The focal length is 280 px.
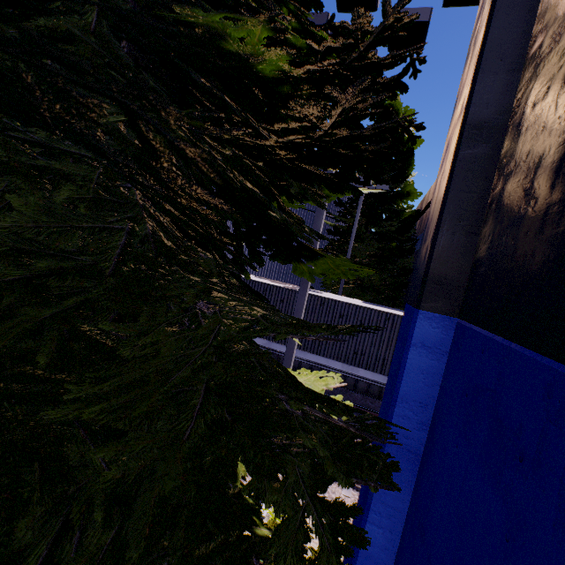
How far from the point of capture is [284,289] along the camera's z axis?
38.9 ft

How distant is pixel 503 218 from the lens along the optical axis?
2916 mm

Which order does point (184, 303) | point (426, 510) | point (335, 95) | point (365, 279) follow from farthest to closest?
point (365, 279), point (426, 510), point (184, 303), point (335, 95)

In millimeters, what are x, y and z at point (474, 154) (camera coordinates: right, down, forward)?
(2378, -1591, 3498)

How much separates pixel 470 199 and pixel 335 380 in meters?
3.52

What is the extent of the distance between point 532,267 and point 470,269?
140 cm

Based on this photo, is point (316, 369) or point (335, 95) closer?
point (335, 95)

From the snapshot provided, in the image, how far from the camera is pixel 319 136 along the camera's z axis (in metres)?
1.99

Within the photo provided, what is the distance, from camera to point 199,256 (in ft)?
10.9

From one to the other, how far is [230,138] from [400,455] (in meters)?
4.32

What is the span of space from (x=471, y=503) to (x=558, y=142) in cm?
296

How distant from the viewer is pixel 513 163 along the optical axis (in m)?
2.99

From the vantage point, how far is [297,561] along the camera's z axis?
1.81m

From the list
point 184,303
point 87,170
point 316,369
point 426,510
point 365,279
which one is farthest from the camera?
point 365,279

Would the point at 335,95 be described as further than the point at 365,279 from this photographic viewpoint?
No

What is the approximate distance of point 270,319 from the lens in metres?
1.74

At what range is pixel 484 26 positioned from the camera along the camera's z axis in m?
3.53

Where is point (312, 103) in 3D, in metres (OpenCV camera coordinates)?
(0.16, -0.93, 1.46)

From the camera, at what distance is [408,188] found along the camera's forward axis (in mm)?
16750

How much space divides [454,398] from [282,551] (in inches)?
91.1

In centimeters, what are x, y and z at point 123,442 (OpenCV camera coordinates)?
(-44, 44, 78)

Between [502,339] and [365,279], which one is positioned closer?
[502,339]

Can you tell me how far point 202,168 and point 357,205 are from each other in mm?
16378
